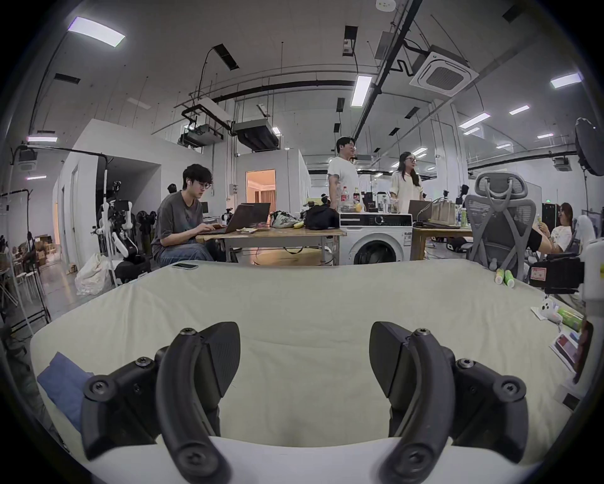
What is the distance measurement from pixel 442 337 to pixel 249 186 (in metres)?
6.967

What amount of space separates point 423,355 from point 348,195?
168.9 cm

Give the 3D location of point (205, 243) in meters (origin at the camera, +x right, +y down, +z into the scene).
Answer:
(-0.701, 0.008, 1.180)

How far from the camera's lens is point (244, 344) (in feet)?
1.154

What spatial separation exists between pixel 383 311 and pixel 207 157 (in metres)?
6.702

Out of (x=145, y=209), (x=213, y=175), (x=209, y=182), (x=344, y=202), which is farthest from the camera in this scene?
(x=213, y=175)

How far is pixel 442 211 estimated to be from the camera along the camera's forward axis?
3.948ft

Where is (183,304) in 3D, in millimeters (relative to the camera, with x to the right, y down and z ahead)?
(-398, 207, 491)

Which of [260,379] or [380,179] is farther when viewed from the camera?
[380,179]

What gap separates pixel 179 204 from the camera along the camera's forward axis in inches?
44.61

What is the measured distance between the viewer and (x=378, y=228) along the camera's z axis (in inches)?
48.37

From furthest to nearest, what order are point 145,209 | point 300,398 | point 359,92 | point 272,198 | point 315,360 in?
point 272,198 > point 145,209 > point 359,92 > point 315,360 > point 300,398

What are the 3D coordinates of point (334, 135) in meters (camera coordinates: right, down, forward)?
(1.482, -4.894, 7.220)

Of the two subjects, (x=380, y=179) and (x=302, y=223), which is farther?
(x=380, y=179)

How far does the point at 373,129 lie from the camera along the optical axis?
7.067 metres

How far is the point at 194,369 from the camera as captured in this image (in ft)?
0.196

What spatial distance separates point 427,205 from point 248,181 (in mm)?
6093

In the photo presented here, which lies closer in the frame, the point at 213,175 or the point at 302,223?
the point at 302,223

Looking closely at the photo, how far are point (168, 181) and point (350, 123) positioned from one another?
739.7 cm

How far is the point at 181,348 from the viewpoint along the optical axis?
6.5 cm

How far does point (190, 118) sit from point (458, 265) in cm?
608.2

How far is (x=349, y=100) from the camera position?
526.5cm

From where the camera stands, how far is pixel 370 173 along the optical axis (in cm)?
732.4
